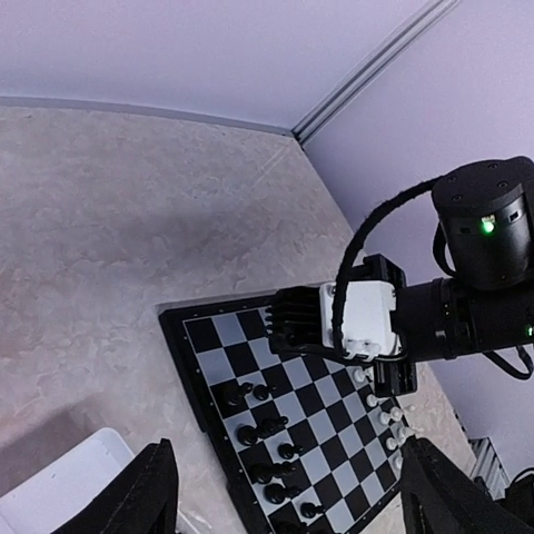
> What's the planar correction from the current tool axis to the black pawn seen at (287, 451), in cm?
0.4 centimeters to the right, 21.3 centimeters down
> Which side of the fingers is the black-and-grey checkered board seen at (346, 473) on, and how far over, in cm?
6.7 centimeters to the right
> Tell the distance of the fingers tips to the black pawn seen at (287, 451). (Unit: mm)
270 millimeters
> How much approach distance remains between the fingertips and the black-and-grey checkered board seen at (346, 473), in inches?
7.0 inches
